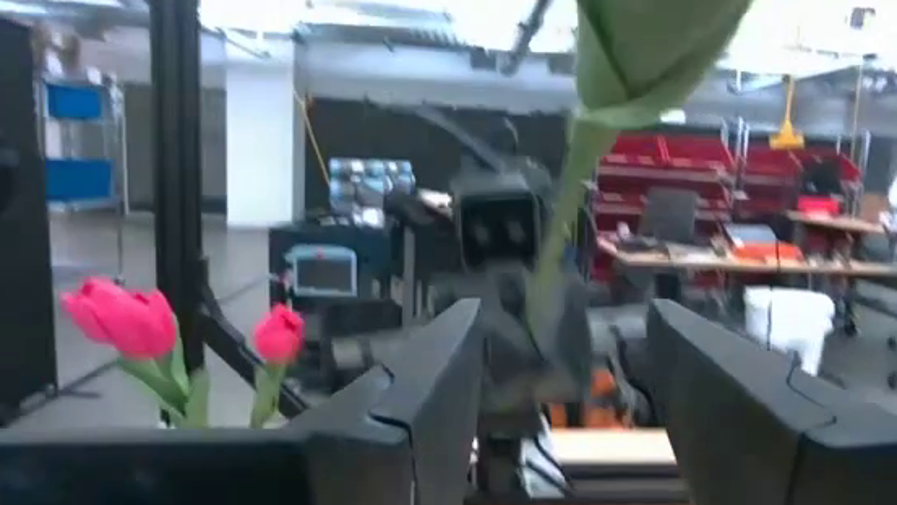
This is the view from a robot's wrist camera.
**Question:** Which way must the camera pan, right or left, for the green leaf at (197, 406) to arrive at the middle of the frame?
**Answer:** Left.

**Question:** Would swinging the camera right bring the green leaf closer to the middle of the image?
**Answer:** No.

